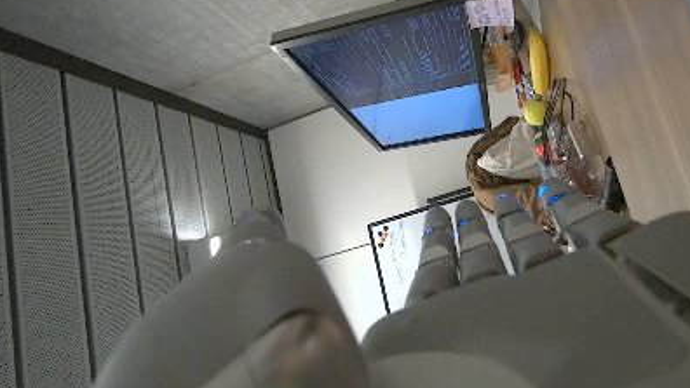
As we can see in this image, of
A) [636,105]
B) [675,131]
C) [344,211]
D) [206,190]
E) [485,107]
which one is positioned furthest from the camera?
[344,211]

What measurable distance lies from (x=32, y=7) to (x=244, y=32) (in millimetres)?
646

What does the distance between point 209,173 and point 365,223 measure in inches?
36.10

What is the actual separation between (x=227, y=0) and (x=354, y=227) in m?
1.38

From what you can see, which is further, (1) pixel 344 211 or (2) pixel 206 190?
(1) pixel 344 211

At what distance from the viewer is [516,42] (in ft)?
3.45

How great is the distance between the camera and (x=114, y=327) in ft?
5.07

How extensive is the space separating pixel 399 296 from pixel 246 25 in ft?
4.49

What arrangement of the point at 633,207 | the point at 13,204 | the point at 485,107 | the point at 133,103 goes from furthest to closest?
the point at 133,103
the point at 13,204
the point at 485,107
the point at 633,207

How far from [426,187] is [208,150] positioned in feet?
4.03

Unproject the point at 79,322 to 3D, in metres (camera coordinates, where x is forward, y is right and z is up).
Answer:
(1.452, -0.859, -0.390)

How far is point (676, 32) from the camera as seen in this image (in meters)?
0.23

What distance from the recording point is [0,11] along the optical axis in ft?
4.57

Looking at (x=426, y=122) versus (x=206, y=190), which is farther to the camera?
(x=206, y=190)

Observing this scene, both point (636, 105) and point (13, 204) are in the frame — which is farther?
point (13, 204)

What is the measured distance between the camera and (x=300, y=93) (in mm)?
2267

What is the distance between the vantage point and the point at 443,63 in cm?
77.5

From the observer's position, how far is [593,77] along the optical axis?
1.369 ft

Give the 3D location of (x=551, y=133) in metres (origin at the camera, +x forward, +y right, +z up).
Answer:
(0.823, 0.477, 0.129)

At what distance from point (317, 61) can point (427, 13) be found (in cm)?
24.0

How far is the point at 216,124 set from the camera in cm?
224.8

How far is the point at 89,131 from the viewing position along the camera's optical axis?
1.64 meters

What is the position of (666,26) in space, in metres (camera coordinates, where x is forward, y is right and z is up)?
(0.240, 0.230, 0.110)
